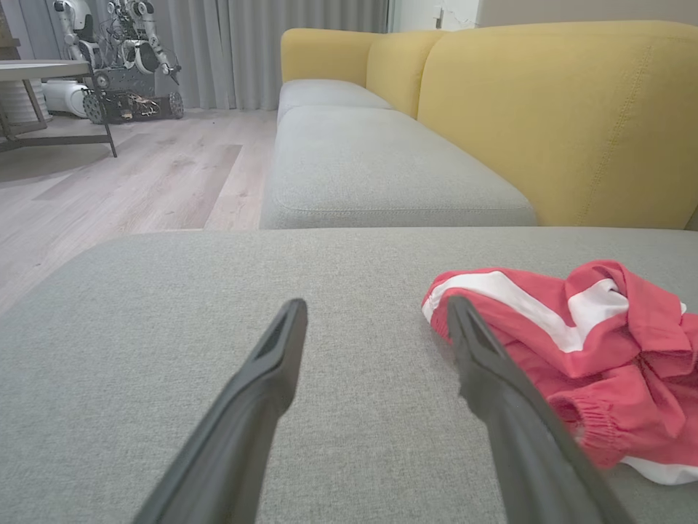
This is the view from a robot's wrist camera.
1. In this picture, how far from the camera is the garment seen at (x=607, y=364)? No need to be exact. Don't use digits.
twenty-three centimetres
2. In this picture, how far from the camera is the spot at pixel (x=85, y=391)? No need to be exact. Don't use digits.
twenty-five centimetres
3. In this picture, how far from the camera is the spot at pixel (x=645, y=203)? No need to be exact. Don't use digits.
sixty-six centimetres
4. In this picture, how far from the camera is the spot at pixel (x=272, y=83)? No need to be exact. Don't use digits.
three hundred fifty-four centimetres
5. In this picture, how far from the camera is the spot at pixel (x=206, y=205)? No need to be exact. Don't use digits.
one hundred fifty centimetres
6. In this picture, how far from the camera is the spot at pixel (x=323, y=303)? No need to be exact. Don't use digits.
thirty-three centimetres
